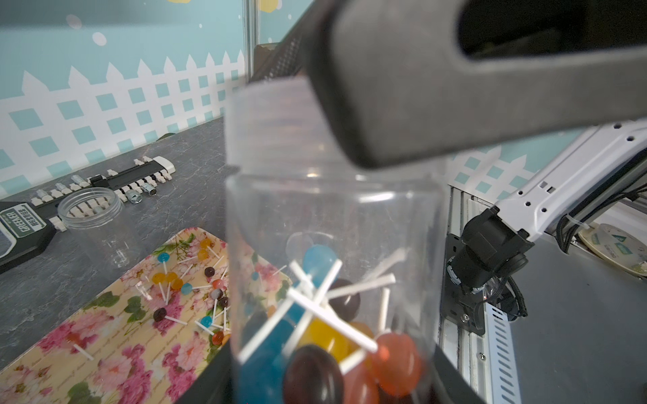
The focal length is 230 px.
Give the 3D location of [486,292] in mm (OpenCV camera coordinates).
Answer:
(294, 168, 417)

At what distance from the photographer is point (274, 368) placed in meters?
0.057

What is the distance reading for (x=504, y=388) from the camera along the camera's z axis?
1.049 feet

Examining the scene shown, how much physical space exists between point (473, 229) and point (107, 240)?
20.78 inches

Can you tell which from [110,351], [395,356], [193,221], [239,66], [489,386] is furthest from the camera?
[239,66]

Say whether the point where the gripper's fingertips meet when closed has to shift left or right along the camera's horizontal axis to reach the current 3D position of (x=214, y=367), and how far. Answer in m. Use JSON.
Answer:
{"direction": "left", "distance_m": 0.032}

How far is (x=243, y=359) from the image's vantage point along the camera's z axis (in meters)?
0.061

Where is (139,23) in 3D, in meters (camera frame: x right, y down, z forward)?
(-0.398, -0.344, 0.480)

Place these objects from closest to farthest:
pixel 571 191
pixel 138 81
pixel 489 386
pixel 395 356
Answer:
pixel 395 356, pixel 571 191, pixel 489 386, pixel 138 81

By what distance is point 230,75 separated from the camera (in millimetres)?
739

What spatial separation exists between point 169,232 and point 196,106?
432mm

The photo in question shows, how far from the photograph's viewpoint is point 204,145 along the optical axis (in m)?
0.590

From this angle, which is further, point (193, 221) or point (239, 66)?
point (239, 66)

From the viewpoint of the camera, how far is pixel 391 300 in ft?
0.210

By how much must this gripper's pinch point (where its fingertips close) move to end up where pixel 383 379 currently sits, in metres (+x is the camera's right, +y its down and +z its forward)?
(0.014, -0.007, -0.038)

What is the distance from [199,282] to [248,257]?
13.39 inches

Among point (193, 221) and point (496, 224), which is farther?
point (193, 221)

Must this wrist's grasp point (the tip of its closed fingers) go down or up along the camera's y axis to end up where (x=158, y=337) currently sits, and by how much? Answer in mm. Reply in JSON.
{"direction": "down", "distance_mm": 114}

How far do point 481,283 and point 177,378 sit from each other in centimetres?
47.1

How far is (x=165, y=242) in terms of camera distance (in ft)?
1.177

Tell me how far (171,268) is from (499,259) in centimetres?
50.0

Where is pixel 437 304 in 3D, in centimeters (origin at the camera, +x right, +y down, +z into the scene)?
(19.5, 17.9, 39.8)

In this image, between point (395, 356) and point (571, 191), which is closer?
point (395, 356)

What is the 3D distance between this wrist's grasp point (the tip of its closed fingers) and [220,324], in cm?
27.5

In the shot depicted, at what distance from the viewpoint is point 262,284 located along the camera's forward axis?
6.1cm

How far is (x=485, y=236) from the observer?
0.358 m

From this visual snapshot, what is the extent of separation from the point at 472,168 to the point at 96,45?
0.905 m
